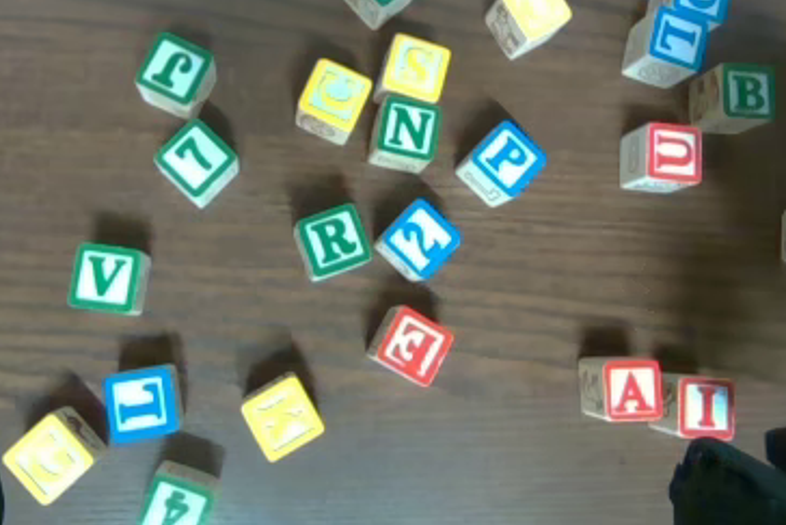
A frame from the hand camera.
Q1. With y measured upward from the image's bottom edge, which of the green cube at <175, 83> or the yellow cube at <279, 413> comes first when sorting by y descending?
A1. the green cube

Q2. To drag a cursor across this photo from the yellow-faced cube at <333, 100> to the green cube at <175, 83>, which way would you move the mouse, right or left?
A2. left

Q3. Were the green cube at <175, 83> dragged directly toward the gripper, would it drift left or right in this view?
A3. right

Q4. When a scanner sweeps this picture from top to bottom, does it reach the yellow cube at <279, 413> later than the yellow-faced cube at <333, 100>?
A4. yes

